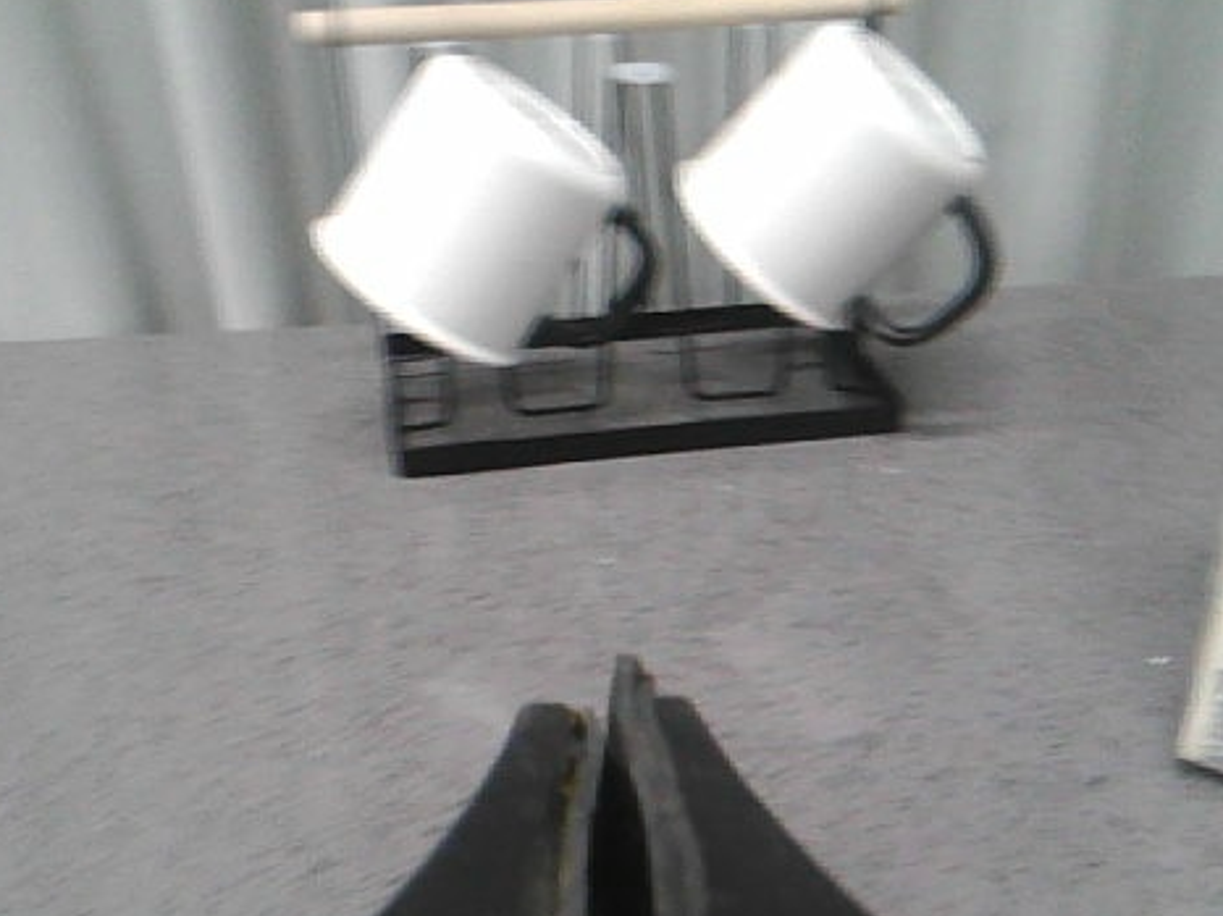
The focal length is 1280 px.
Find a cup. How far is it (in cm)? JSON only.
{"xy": [481, 190], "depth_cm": 46.4}
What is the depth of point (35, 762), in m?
0.402
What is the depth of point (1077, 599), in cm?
45.7
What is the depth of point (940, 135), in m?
0.488
